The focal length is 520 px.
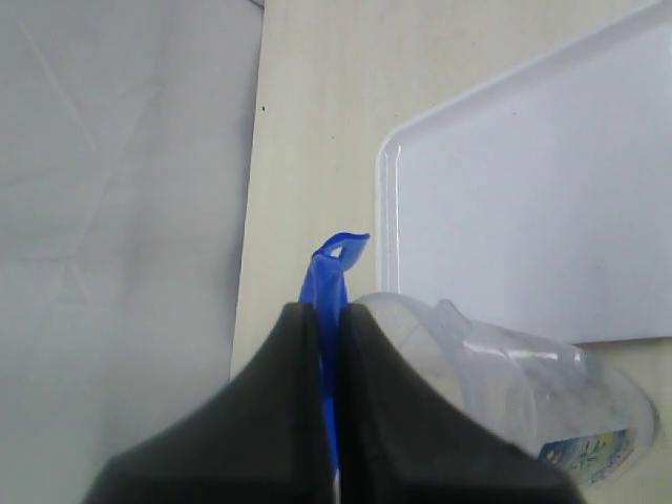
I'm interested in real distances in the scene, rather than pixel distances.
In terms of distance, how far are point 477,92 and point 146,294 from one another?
15.49 inches

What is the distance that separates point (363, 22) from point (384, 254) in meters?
0.261

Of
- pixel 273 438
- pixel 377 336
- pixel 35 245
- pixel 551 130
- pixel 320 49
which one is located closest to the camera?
pixel 273 438

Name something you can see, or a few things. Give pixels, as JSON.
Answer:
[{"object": "blue lid", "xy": [334, 264]}]

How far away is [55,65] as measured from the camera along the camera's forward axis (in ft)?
1.801

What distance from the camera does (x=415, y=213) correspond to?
42.1 cm

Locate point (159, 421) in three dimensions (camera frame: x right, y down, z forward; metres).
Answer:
(-0.182, 0.201, 0.542)

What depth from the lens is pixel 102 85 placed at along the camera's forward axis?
0.578 metres

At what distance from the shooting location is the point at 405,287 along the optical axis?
0.411 meters

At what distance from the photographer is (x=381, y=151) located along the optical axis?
45.9 cm

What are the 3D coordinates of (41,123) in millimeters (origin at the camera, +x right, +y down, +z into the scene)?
(-296, -106, 528)

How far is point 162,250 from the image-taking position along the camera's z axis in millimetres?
582

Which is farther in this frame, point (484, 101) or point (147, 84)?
point (147, 84)

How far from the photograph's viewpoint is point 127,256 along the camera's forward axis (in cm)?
55.5

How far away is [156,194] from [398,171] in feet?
0.972

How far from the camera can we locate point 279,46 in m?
0.677

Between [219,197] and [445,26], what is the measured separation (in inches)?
13.36

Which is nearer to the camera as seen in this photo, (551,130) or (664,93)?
(664,93)
